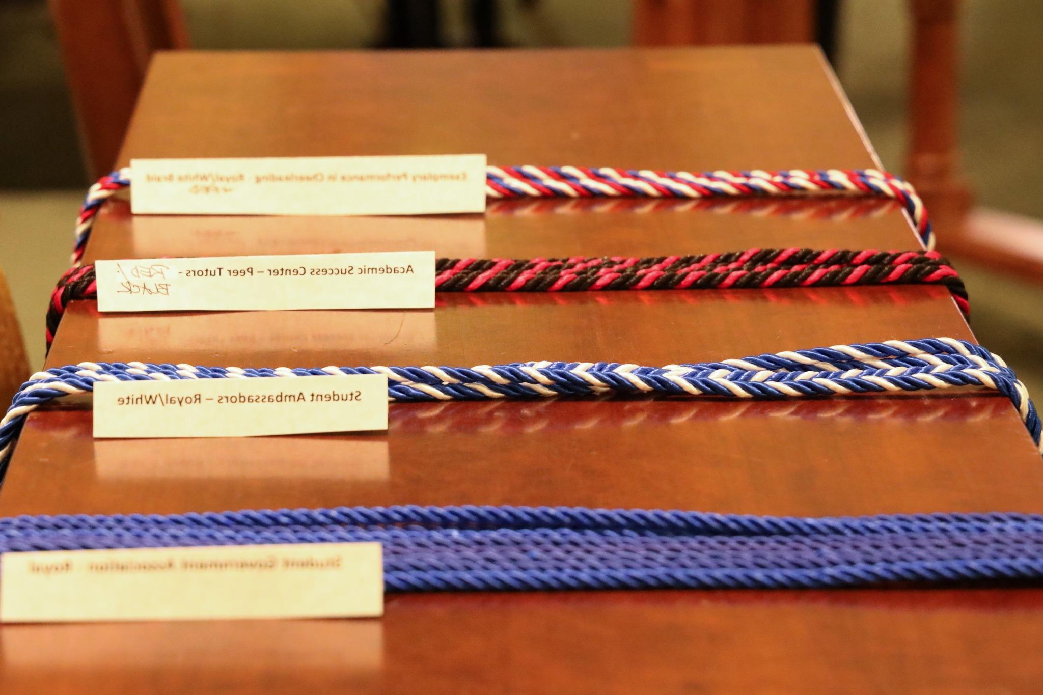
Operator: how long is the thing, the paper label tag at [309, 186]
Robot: About 119 mm
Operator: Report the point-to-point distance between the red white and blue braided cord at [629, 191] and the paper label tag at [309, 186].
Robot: About 109 mm
